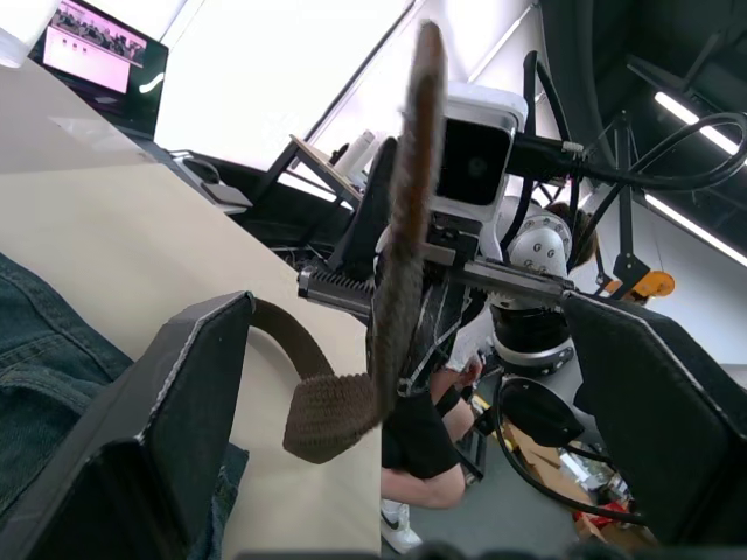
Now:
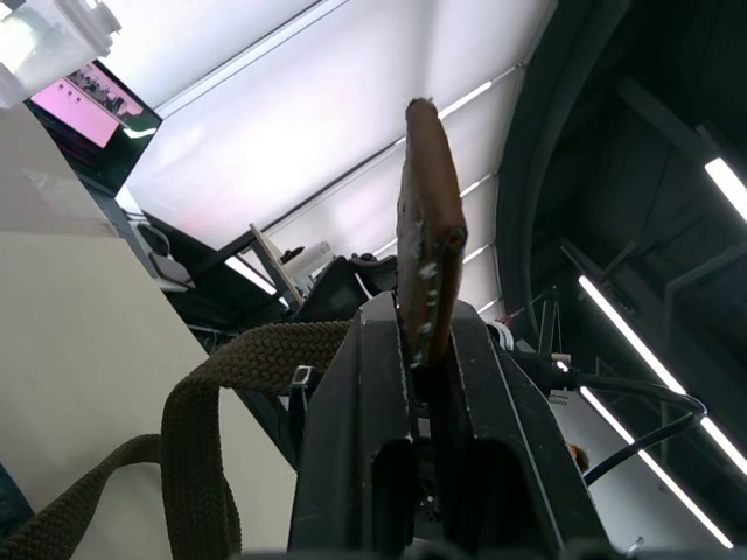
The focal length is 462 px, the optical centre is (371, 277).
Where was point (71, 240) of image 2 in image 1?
[114, 171]
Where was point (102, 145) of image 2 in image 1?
[123, 90]
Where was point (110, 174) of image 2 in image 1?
[141, 118]
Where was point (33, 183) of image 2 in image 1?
[63, 128]
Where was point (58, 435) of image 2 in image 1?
[146, 318]
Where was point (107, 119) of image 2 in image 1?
[118, 62]
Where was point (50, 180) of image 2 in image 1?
[78, 123]
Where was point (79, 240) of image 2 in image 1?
[121, 170]
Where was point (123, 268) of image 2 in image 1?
[169, 189]
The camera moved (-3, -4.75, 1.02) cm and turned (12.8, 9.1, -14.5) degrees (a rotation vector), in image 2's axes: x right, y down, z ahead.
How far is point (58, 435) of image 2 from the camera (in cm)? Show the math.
Same point in image 1: (146, 318)
Lens distortion: small
Without the rotation = (146, 318) rotated by (-12.8, -9.1, 14.5) degrees = (20, 357)
Disparity in y = 357 - 435 = -78 px
Pixels from centre = 357 - 277 = 80 px
Depth = (focal length · move down - pixels from centre · move ahead) / disparity = (462 · (-4.75) - 80 · 1.02) / (-78) = (-2194.5 - 81.6) / (-78) = -2276.1 / (-78) = 29.2 cm
